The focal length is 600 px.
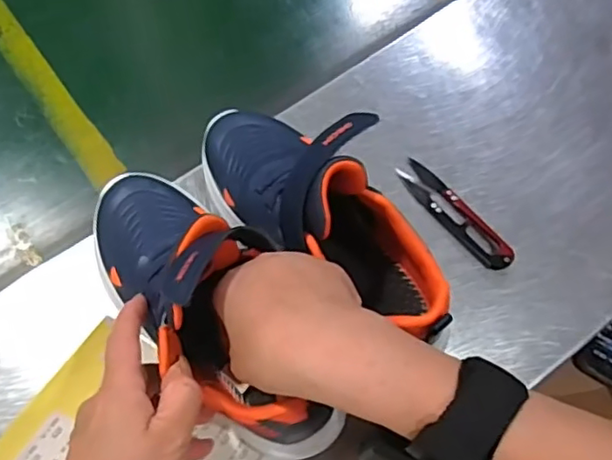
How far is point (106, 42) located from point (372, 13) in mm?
236

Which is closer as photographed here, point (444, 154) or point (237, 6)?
point (444, 154)

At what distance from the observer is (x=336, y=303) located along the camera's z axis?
0.291 metres

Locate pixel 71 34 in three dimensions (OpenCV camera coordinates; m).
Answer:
(-0.203, -0.169, 0.506)

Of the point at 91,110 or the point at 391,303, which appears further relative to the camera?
the point at 91,110

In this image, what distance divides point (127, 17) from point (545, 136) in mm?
364

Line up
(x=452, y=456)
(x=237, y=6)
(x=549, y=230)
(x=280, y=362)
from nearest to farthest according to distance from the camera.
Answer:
(x=452, y=456), (x=280, y=362), (x=549, y=230), (x=237, y=6)

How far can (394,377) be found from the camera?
0.838ft

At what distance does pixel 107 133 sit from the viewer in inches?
18.77

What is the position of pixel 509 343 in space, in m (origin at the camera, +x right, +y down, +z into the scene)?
(0.143, 0.080, 0.438)

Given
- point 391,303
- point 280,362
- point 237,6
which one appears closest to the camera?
point 280,362

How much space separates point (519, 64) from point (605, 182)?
11.3 cm

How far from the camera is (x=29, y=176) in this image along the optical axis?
461 millimetres

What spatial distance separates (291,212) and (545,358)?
0.218 m

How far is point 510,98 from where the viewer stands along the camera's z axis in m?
0.487

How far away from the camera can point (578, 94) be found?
1.620 feet

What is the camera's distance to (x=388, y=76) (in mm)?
483

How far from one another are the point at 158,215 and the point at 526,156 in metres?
0.282

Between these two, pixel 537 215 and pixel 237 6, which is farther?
pixel 237 6

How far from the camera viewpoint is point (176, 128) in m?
0.490

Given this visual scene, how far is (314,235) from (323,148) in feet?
0.164

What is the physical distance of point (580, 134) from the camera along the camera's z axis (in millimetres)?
486

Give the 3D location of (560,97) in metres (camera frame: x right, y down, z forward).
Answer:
(0.200, -0.105, 0.493)
